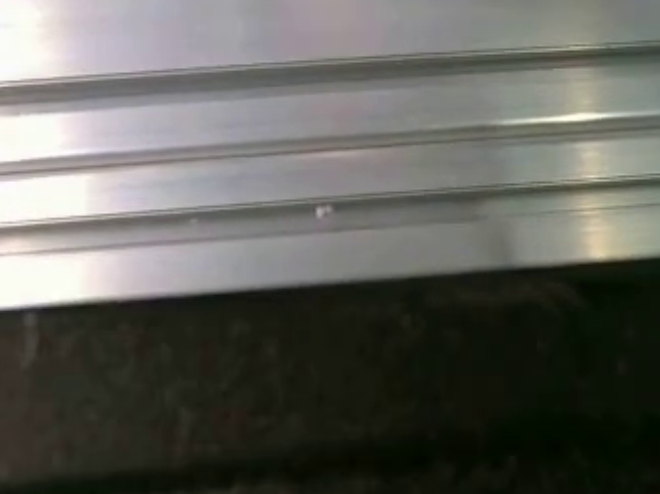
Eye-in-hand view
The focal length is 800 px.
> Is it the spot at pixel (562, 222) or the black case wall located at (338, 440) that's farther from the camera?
My answer is the spot at pixel (562, 222).
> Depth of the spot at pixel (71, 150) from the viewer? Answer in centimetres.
Looks like 22.8 cm.
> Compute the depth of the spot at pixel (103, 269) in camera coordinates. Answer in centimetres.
About 22.6 cm.
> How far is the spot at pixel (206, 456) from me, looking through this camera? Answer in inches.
Somewhere near 1.4 in.
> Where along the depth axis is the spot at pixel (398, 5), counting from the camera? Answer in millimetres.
About 236 mm from the camera.
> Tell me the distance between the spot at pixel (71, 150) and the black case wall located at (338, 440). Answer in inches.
Roughly 8.2 in in a straight line.
